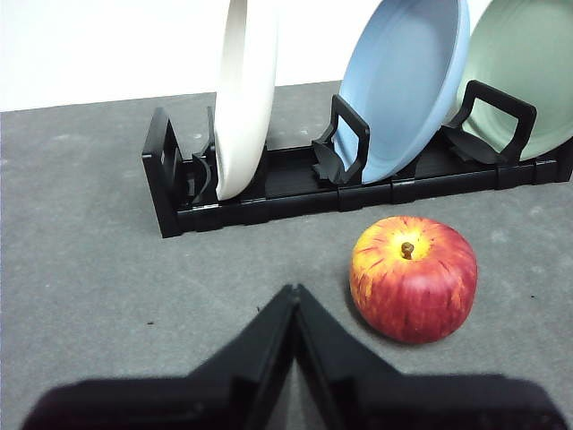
Q: How wide is the apple @ [412, 278], so I know how far to open the claw? Answer in a sentence.
A: The apple @ [412, 278] is approximately 70 mm in width.
Q: At what distance from the camera does the apple @ [412, 278] appear? Answer in a sentence.
A: The image puts the apple @ [412, 278] at a depth of 219 mm.
